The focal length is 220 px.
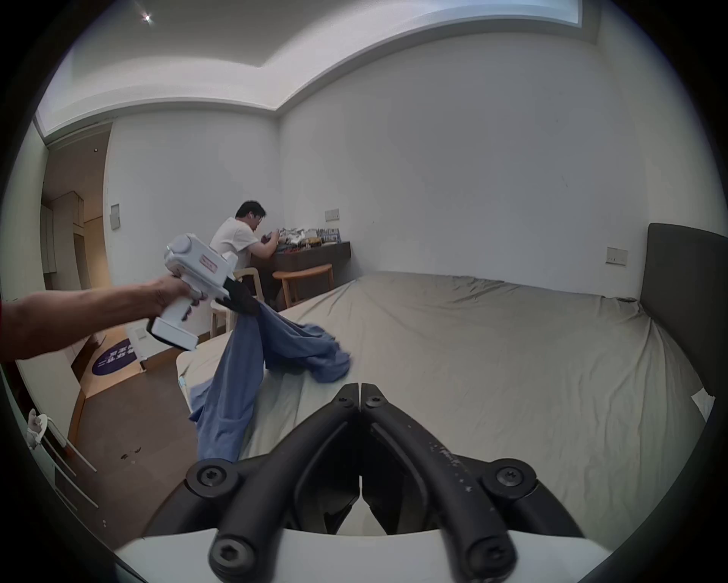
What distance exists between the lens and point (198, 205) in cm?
146.7

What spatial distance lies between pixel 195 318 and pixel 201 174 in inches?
52.45

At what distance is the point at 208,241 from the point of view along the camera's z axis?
160.4 cm

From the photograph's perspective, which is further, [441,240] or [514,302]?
[441,240]

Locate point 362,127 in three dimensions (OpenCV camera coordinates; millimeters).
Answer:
(-16, -1308, 1390)

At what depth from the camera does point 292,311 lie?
3.386ft

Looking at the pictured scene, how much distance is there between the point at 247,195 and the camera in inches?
71.85

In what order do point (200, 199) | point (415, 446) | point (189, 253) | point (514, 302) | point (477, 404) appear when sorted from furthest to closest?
point (200, 199) → point (514, 302) → point (477, 404) → point (189, 253) → point (415, 446)

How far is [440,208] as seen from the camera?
4.210ft

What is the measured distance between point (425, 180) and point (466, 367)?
121.8 centimetres

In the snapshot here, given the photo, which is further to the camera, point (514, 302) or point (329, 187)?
point (329, 187)

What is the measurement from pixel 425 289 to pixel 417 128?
1102 mm

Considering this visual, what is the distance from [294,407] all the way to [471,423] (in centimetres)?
39.3

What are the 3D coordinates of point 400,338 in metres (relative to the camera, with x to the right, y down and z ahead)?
(0.121, 0.158, 0.709)

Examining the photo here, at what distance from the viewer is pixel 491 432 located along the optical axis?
12.41 inches

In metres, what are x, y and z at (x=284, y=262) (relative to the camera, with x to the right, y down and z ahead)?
(-0.561, -0.209, 1.447)

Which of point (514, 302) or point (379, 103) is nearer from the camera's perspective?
point (514, 302)

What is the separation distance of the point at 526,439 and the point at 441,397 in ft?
0.719

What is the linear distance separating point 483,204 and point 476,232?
18.6 cm

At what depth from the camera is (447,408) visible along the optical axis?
403 mm

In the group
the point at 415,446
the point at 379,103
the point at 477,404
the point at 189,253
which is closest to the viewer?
the point at 415,446

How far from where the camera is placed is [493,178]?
3.351ft

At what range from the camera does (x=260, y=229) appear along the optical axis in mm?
2006
